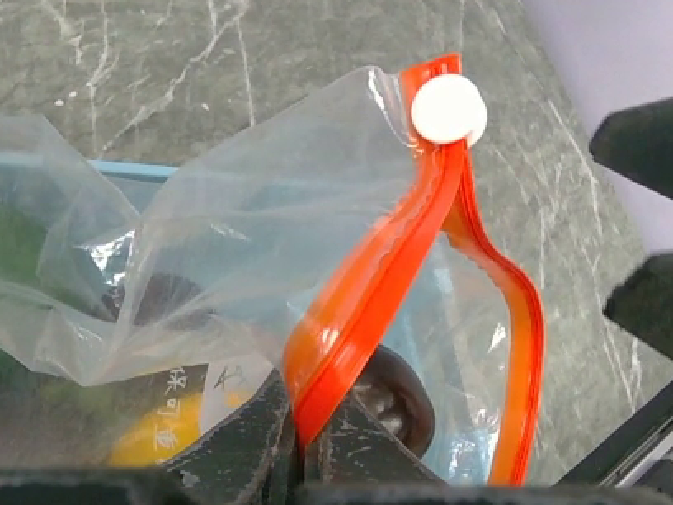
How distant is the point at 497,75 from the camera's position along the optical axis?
641 millimetres

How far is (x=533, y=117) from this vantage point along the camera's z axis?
0.650 m

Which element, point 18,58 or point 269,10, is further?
point 269,10

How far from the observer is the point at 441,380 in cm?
38.2

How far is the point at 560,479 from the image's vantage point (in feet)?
1.607

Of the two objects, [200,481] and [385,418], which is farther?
[385,418]

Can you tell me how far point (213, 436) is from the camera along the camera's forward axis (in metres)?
0.100

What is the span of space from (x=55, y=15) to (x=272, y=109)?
0.149m

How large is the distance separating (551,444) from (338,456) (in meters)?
0.455

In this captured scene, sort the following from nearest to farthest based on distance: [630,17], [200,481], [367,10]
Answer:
[200,481] → [367,10] → [630,17]

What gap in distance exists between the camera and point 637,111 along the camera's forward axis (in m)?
0.182

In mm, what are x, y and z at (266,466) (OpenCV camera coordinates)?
(-9, 28, 83)

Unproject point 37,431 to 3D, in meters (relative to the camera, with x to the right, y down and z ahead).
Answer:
(-0.133, 0.079, 0.282)

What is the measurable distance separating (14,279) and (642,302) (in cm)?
29.3

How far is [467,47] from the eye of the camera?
2.071ft

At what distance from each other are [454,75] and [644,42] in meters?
0.637

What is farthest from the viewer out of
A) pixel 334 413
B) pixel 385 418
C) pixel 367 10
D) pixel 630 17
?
pixel 630 17

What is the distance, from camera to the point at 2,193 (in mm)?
280

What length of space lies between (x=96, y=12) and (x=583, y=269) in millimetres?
459

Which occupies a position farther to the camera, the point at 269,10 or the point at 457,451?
the point at 269,10

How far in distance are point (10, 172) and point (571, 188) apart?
52.5 centimetres

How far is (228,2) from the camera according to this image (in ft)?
1.579

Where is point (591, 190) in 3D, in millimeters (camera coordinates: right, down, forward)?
(262, -63, 663)
